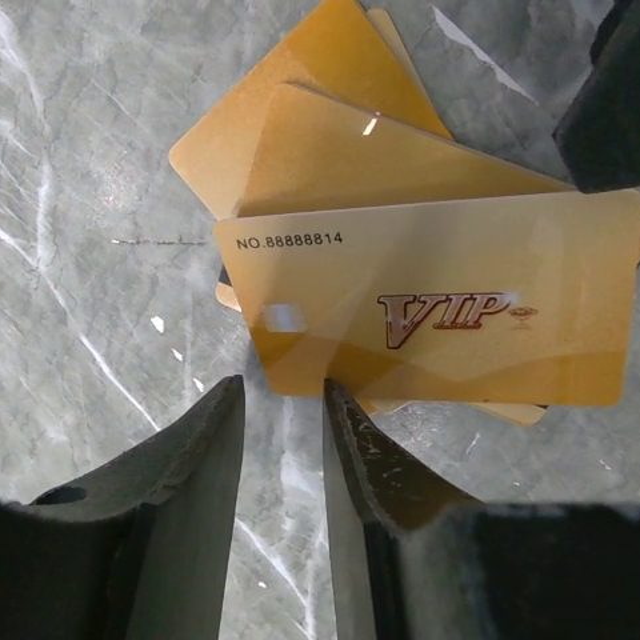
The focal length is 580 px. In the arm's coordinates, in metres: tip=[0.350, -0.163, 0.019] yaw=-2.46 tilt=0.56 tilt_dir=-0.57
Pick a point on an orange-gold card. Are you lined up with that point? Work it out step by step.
Orange-gold card: pixel (455, 300)
Where the gripper would land: (287, 383)
Gap right in the image ≈ 0.041 m
Gap up in the image ≈ 0.028 m
Image right, in the arm's axes = (cos(yaw), sin(yaw)) = (cos(-2.46), sin(-2.46)) = (-0.777, -0.630)
Image up, in the arm's axes = (-sin(yaw), cos(yaw)) = (0.630, -0.777)
Move = gap right × image right + gap up × image up = 0.041 × (-0.777, -0.630) + 0.028 × (0.630, -0.777) = (-0.014, -0.048) m
Goal = tip + move = (0.350, -0.163) + (-0.014, -0.048) = (0.336, -0.211) m
Length of the move = √((-0.014)² + (-0.048)²) = 0.050 m
Lined up (within 0.02 m)? 0.050 ≥ 0.02, so no
